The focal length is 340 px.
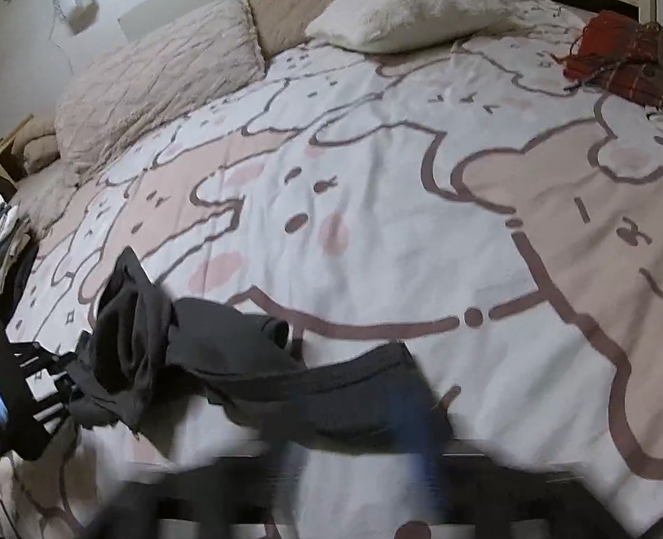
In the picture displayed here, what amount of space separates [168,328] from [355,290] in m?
0.138

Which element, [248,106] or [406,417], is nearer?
[406,417]

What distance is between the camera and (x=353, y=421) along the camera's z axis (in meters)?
0.167

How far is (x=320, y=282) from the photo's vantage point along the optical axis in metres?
0.253

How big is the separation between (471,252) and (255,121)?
0.464 meters

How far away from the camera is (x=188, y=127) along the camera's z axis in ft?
2.188

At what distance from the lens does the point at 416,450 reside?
0.506ft

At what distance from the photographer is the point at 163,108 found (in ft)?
2.500

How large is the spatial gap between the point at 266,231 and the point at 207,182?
192mm

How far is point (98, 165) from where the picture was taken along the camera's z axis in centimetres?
79.4

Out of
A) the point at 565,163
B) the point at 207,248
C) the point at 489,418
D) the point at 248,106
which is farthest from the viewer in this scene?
the point at 248,106

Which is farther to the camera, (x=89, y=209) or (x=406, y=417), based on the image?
(x=89, y=209)

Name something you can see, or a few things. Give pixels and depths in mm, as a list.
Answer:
- fluffy white cushion [407, 11]: 457 mm
- dark grey garment [219, 354]: 199 mm
- bear-print bedspread [407, 205]: 277 mm

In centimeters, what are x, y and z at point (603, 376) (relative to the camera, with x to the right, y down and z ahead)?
(14.6, 5.6, 13.4)

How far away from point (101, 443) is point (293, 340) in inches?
8.23

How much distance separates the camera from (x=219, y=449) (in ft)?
0.631

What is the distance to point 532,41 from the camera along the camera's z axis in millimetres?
478

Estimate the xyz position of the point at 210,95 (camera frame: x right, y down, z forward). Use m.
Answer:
(-0.312, -0.444, 0.750)
